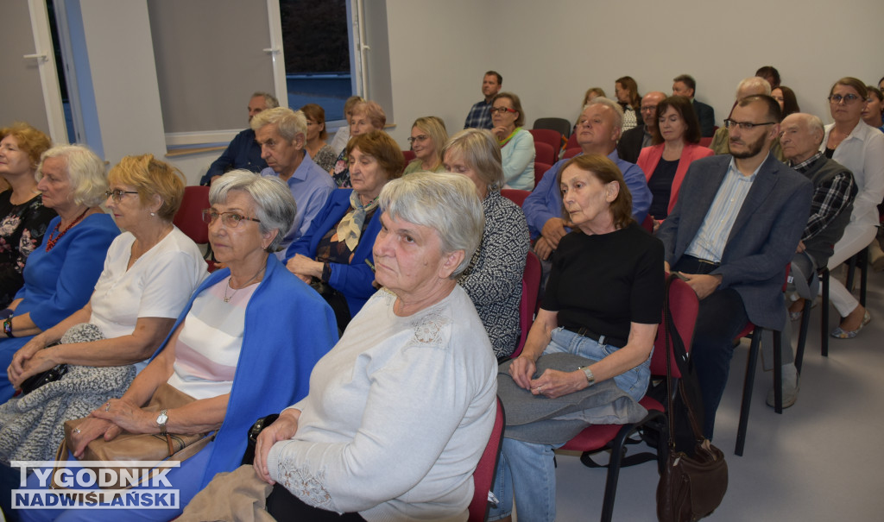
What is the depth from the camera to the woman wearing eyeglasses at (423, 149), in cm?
352.9
